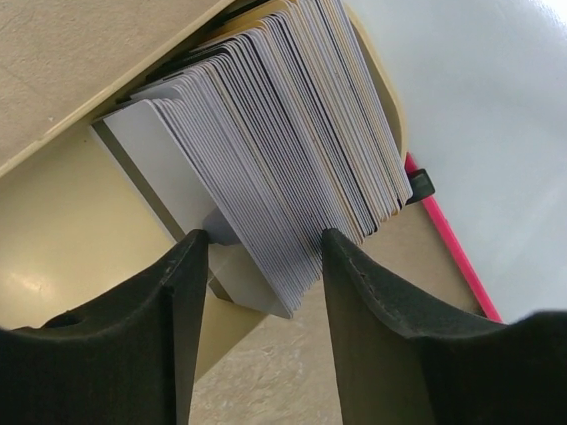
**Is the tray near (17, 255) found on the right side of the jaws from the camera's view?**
No

